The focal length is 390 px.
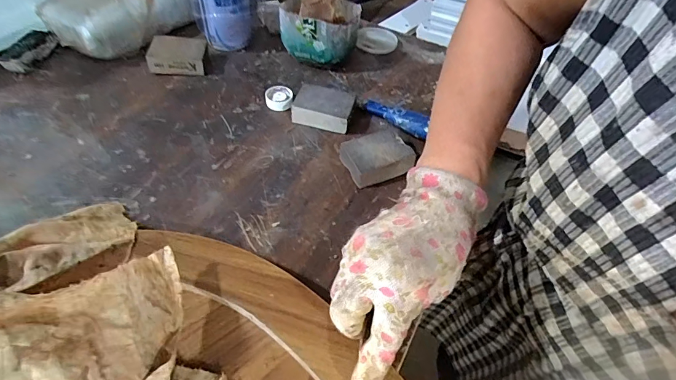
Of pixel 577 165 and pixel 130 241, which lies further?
pixel 130 241

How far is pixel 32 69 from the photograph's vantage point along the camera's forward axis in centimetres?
49.1

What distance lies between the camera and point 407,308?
238mm

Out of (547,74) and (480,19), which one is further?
(480,19)

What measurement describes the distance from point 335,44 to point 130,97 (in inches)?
10.38

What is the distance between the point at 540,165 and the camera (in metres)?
0.257

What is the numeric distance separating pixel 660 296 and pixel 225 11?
1.724ft

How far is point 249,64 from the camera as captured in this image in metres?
0.544

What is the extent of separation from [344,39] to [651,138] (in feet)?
1.274

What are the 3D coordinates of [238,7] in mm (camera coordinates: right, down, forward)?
(-132, -241, 518)

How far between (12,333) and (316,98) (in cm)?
35.3

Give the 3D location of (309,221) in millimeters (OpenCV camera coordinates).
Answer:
(-28, 31, 383)

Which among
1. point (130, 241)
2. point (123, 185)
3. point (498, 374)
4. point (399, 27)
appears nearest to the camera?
point (130, 241)

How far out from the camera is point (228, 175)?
415 mm

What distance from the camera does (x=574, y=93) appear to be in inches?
9.12

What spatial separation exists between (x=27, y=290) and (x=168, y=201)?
140mm

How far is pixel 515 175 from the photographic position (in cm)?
34.8

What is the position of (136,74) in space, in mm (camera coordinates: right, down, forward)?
(-263, -151, 512)

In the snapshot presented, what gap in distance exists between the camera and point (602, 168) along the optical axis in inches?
8.24

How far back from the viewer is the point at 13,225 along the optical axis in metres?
0.358

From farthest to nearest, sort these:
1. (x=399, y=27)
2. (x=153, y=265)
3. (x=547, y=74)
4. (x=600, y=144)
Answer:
(x=399, y=27) → (x=153, y=265) → (x=547, y=74) → (x=600, y=144)

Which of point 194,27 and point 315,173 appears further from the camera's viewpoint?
point 194,27

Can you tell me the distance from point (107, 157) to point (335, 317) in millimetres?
318
